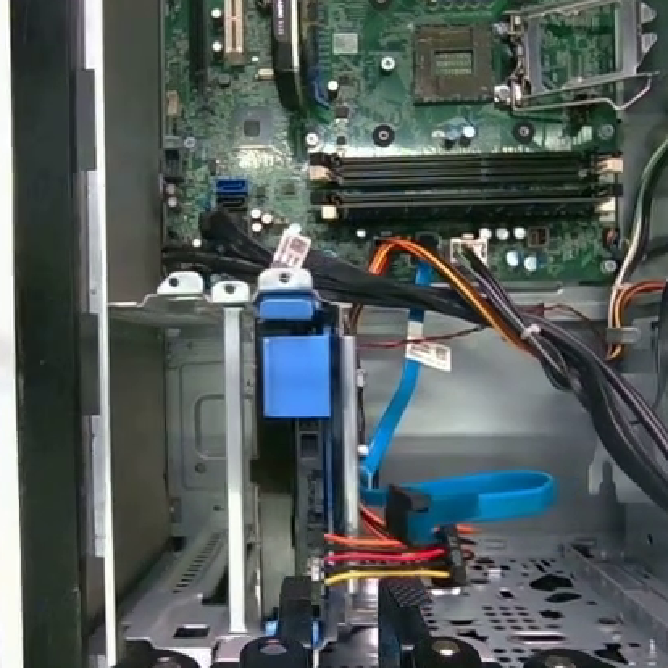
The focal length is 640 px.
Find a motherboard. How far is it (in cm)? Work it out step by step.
Location: (352, 107)
Opposite edges: (165, 125), (618, 125)
Apparent span = 618 - 165 = 453 px
True span ≈ 24.6 cm
Distance from the camera = focal length × true span / apparent span = 640 × 24.6 / 453 = 34.8 cm
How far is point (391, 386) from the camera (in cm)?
36.5
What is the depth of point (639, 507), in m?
0.334
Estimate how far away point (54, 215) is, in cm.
19.5
